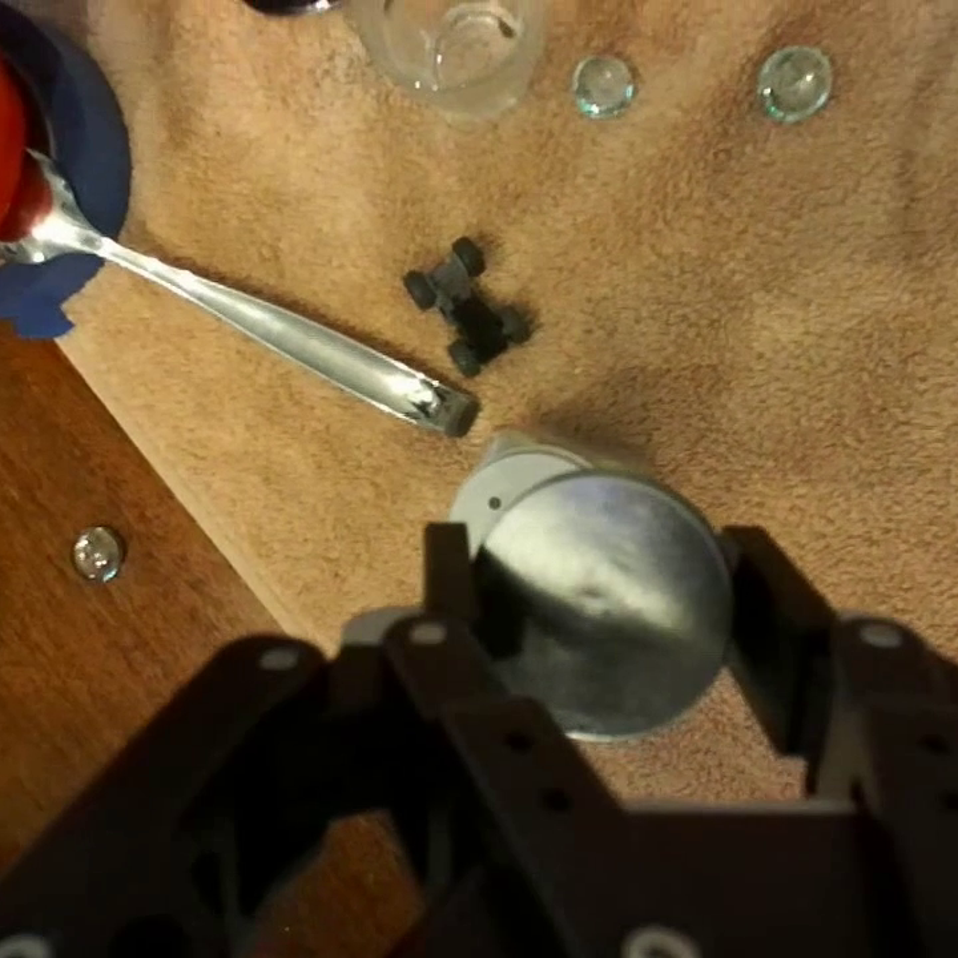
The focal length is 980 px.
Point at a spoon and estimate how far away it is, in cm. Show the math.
Pixel: (401, 390)
Endpoints: (27, 209), (467, 429)
Apparent size = √((467 - 27)² + (429 - 209)²) = 492 px
Physical size ≈ 16.6 cm
Depth = focal length × physical size / apparent size = 980 × 16.6 / 492 = 33.1 cm
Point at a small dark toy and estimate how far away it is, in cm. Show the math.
Pixel: (490, 327)
Endpoints: (440, 265), (498, 354)
Apparent size = √((498 - 440)² + (354 - 265)²) = 106 px
Physical size ≈ 3.5 cm
Depth = focal length × physical size / apparent size = 980 × 3.5 / 106 = 32.4 cm
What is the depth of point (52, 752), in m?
0.380
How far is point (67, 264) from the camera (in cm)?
34.7
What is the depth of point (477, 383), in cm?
32.5
